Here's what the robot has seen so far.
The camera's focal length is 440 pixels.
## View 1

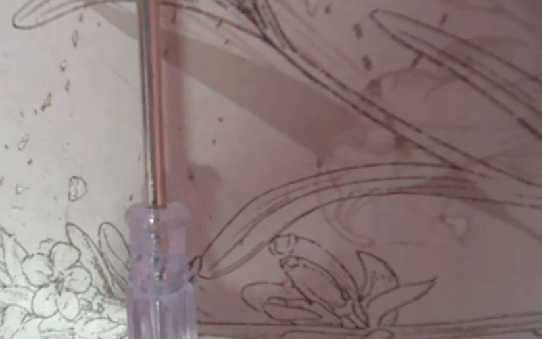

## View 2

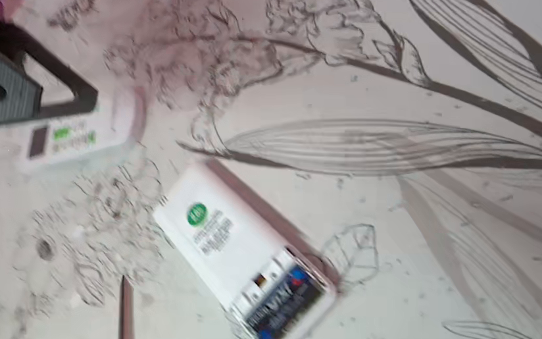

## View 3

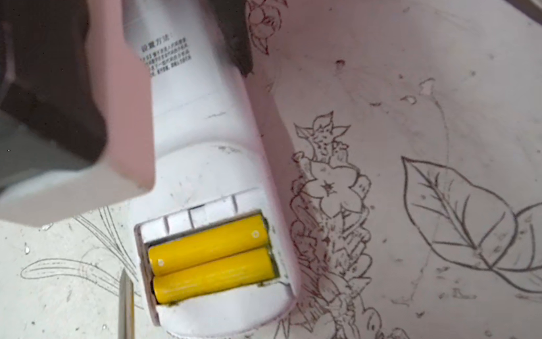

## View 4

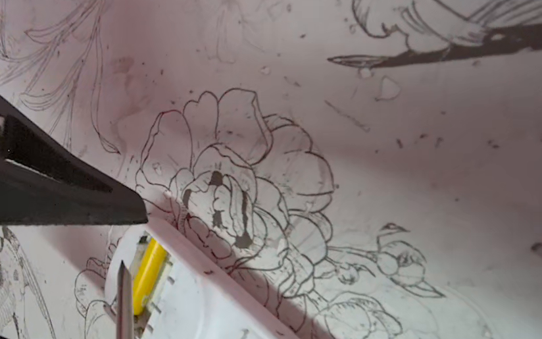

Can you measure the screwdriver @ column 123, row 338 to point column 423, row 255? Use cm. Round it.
10 centimeters
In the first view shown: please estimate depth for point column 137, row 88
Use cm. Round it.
10 centimeters
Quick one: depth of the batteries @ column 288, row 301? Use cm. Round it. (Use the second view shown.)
27 centimeters
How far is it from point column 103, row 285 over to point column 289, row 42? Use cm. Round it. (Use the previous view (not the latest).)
12 centimeters
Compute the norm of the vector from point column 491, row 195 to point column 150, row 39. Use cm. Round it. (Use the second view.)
29 centimeters
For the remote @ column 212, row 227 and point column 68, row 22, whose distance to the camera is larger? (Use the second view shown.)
Point column 68, row 22
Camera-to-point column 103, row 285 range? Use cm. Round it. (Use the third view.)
17 centimeters
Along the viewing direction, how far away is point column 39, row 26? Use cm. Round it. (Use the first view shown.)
10 centimeters
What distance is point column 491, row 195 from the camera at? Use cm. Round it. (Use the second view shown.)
27 centimeters
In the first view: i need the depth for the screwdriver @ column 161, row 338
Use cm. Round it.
11 centimeters
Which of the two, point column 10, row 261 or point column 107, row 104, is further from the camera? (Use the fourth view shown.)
Point column 10, row 261
